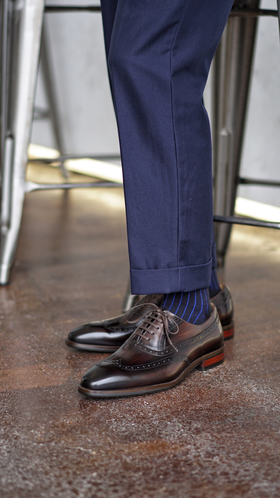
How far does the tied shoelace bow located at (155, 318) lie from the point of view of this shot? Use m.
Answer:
1.50
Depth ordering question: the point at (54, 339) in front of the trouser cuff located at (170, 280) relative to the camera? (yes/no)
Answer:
No.
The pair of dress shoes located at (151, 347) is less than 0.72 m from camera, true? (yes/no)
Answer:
No.
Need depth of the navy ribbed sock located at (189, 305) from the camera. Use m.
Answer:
1.54
